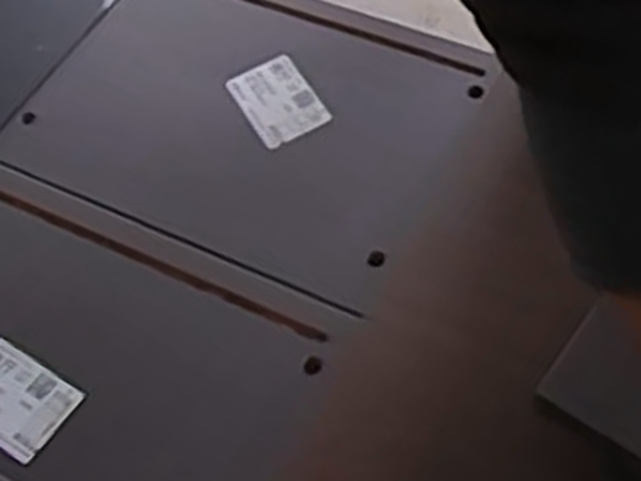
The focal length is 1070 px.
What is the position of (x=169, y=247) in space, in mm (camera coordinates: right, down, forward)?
(-78, 2, 559)

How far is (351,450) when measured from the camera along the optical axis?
49.4 centimetres

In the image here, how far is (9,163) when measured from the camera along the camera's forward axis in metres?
0.626

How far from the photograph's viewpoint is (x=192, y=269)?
1.823 ft

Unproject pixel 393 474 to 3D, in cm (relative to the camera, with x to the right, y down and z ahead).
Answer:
(3.3, 10.2, 48.5)

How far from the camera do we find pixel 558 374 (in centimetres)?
45.4

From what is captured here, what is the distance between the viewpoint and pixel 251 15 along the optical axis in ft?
2.224

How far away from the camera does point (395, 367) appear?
0.510m

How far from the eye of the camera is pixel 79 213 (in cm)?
58.3

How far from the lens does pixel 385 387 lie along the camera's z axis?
19.93 inches

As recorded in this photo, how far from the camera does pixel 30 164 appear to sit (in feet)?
2.073

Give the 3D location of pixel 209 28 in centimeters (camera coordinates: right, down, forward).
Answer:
(-7.1, -13.5, 67.3)
